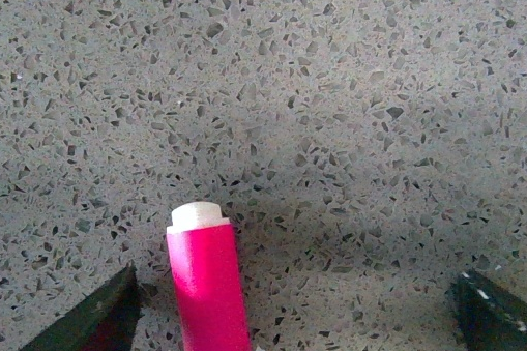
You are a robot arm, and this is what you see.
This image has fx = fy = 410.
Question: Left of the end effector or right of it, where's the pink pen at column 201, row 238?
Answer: left

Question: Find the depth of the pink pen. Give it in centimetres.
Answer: 8.6 cm

